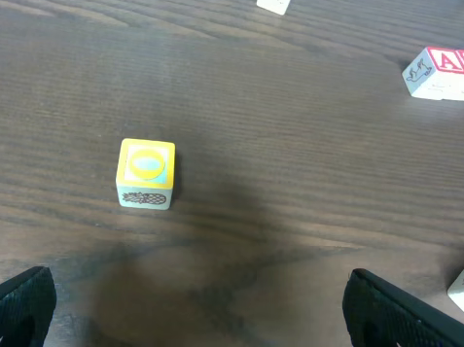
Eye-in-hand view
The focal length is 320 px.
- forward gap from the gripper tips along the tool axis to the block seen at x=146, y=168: 8.3 centimeters.
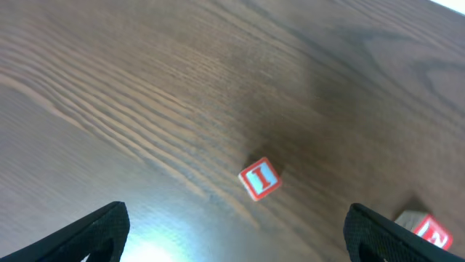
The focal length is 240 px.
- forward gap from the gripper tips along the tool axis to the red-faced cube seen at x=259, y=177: 10.8 centimeters.
